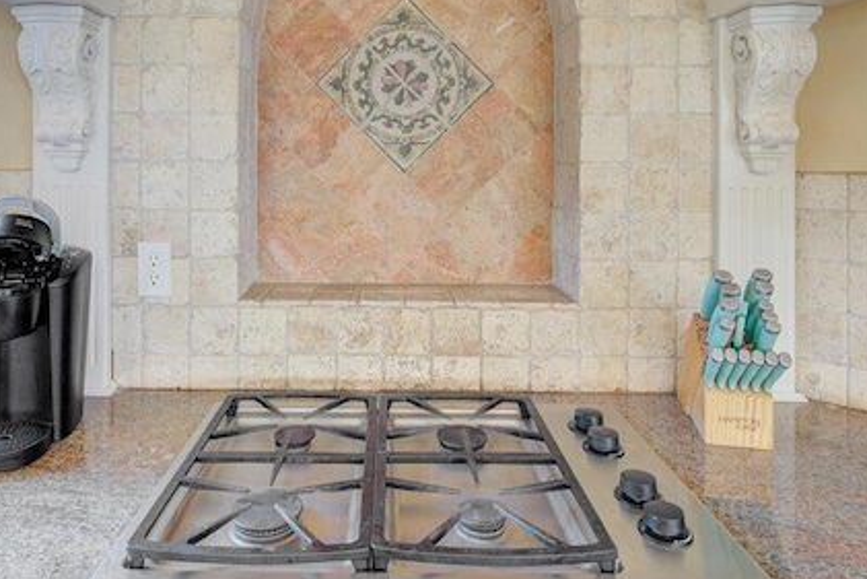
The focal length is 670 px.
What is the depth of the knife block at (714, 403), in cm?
115.8
